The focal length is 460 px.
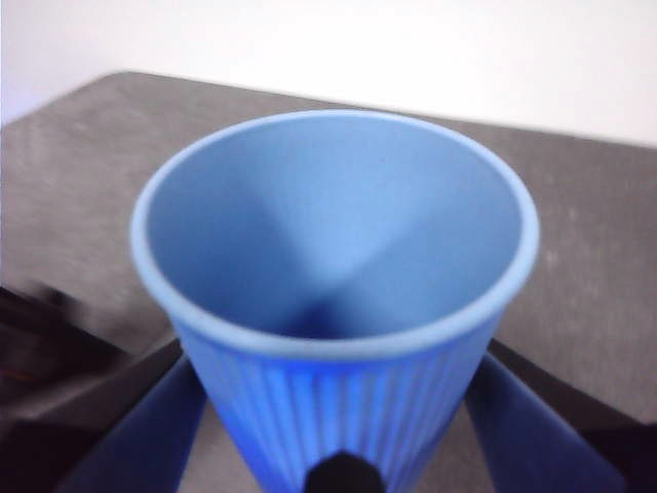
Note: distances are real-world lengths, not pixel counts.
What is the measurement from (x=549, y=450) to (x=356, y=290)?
0.222ft

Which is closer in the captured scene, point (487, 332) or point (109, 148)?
point (487, 332)

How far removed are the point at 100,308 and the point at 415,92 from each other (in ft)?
1.68

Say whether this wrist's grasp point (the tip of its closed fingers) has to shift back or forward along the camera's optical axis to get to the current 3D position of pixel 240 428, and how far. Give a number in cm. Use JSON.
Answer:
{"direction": "back", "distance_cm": 4.7}

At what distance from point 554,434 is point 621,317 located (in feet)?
1.28

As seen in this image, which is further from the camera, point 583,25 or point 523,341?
point 583,25

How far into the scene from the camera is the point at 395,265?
127mm

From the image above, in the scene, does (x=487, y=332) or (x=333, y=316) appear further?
(x=333, y=316)

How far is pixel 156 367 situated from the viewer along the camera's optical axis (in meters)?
0.10

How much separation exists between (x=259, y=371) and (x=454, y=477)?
30.2 cm

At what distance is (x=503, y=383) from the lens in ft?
0.33

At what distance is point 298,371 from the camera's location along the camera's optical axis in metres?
0.06

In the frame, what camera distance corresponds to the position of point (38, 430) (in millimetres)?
62

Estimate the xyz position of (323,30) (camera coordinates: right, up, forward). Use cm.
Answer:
(-1.9, 31.6, 68.4)

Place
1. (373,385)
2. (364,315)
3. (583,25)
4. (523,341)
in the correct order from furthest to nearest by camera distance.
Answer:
(583,25), (523,341), (364,315), (373,385)

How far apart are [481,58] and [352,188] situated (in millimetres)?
587

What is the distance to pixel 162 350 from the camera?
0.353 feet

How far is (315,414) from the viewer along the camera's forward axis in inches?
2.74

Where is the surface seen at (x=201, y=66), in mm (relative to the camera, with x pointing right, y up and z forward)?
(-236, 313, 813)

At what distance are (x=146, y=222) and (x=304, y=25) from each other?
69.1cm

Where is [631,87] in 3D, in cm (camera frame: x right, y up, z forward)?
(36.7, 19.6, 57.7)

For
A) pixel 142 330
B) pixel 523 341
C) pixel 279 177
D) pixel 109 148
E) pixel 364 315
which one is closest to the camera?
pixel 279 177

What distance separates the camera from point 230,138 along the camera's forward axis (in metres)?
0.10

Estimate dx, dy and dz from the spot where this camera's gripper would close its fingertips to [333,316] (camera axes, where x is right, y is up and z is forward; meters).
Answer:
(-0.001, 0.003, 0.012)

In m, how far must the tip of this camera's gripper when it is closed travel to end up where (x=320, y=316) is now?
0.01

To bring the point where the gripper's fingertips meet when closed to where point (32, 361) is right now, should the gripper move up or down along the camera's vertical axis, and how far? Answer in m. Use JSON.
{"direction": "down", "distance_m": 0.038}

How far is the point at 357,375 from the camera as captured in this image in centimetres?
6.1
